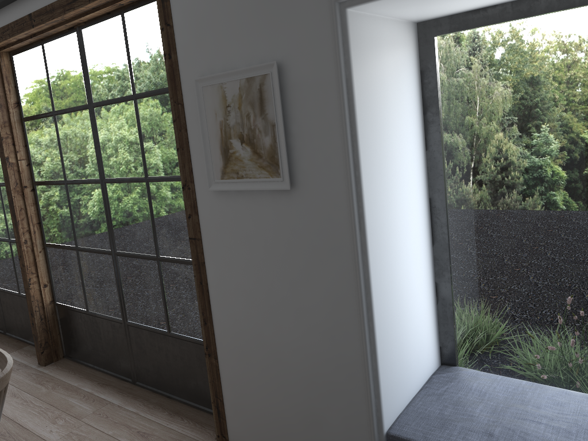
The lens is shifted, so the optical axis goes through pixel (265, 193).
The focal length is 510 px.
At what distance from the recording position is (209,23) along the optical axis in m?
2.02

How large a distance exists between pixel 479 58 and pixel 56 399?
2.94 meters

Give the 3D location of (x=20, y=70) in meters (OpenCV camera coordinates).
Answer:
(-1.60, -0.80, 3.32)

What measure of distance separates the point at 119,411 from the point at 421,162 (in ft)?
6.94

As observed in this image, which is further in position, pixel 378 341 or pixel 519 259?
pixel 519 259

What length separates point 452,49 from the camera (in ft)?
6.67

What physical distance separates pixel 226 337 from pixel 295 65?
48.8 inches

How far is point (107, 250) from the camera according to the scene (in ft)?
9.99

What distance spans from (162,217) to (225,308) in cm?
67

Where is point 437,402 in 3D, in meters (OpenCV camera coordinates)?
(0.68, 0.82, 1.99)

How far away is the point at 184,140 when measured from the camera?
87.8 inches

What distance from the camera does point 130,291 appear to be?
2.97 metres

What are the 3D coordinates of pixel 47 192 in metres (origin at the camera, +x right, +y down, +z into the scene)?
(-1.45, -0.01, 3.38)

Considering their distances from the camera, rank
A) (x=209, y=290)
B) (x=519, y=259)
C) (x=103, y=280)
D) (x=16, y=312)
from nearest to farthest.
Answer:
(x=519, y=259), (x=209, y=290), (x=103, y=280), (x=16, y=312)

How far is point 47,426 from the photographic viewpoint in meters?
2.77

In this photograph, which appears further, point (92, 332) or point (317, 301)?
point (92, 332)

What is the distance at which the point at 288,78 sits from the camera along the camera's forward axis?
6.02 ft

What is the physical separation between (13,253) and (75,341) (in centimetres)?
91

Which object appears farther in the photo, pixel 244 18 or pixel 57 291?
pixel 57 291

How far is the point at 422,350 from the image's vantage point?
2133 millimetres

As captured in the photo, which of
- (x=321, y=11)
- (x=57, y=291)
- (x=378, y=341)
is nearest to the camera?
(x=321, y=11)

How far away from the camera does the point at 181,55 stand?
2156 mm

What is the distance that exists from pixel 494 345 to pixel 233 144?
1.38 meters
